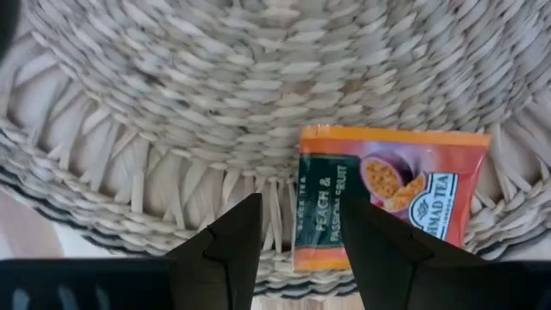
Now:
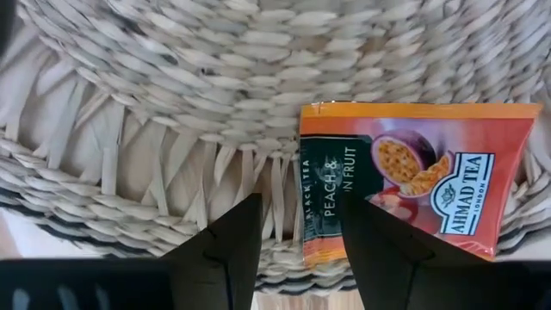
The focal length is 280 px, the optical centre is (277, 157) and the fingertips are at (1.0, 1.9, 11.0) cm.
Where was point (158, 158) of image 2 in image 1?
[176, 182]
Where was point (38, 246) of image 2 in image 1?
[80, 252]
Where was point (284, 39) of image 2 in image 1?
[275, 84]
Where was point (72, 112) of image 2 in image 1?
[108, 147]
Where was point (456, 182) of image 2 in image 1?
[429, 197]
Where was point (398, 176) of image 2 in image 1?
[382, 192]
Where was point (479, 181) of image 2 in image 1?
[446, 197]
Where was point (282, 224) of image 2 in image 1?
[281, 237]
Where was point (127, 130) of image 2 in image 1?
[151, 160]
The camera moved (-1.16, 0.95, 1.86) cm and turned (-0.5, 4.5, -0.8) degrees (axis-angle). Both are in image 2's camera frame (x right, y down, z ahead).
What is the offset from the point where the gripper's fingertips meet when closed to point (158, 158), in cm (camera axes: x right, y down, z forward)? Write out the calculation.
Same point in image 1: (176, 182)
Lens distortion: small
Corrected for the turn = (176, 182) rotated by (0.5, -4.5, 0.8) degrees = (150, 179)
Shift in y = 179 - 158 = 21 px
Pixels from centre = 179 - 157 = 22 px
Depth = (focal length · move down - pixels from centre · move ahead) / shift = (280 · 0.95 - 22 · 1.86) / 21 = (266 - 40.92) / 21 = 225.08 / 21 = 10.7 cm
Right of the camera = (x - centre x) · depth / focal length = (158 - 277) · 10.7 / 280 = -4.5 cm
Down from the camera = (y - centre y) · depth / focal length = (158 - 157) · 10.7 / 280 = 0.0 cm
From the fingertips = (right, down, depth) - fingertips = (-4.5, 0.0, 10.7) - (1.0, 1.9, 11.0) = (-5.5, -1.9, -0.3) cm
Would closing now pinch that exact spot? no
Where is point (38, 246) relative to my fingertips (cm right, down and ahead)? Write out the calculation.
Same point in image 1: (80, 252)
Lens distortion: small
Corrected for the turn = (80, 252) rotated by (0.5, -4.5, 0.8) degrees = (44, 252)
Shift in x = 44 - 38 = 6 px, too small to triangulate
Depth by eye ≈ 11.8 cm
Right of the camera = (x - centre x) · depth / focal length = (38 - 277) · 11.8 / 280 = -10.1 cm
Down from the camera = (y - centre y) · depth / focal length = (246 - 157) · 11.8 / 280 = 3.8 cm
From the fingertips = (right, down, depth) - fingertips = (-10.1, 3.8, 11.8) - (1.0, 1.9, 11.0) = (-11.1, 1.9, 0.8) cm
Would closing now pinch that exact spot? no
